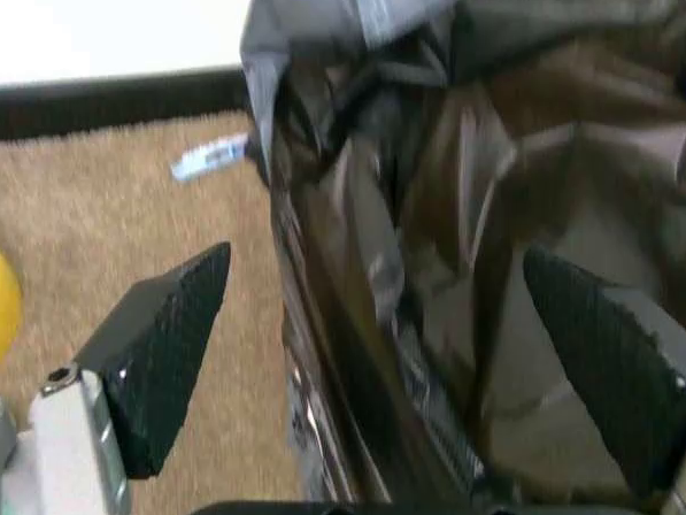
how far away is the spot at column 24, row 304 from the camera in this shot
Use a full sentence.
Relative to the camera, the spot at column 24, row 304 sits at a depth of 340 millimetres.
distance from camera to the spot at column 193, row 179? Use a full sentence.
In this image, the depth of the spot at column 193, row 179 is roughly 442 millimetres.
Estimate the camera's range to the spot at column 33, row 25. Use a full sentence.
In camera coordinates, the spot at column 33, row 25 has a depth of 332 millimetres.
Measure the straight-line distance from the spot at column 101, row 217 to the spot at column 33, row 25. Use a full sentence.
distance from the spot at column 101, row 217 to the spot at column 33, row 25 is roughly 139 millimetres
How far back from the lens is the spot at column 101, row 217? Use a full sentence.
From the lens, the spot at column 101, row 217 is about 391 millimetres away.
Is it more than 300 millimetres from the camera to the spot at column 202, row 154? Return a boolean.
True
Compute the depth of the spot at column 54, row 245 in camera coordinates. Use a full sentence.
The spot at column 54, row 245 appears at a camera distance of 366 millimetres.
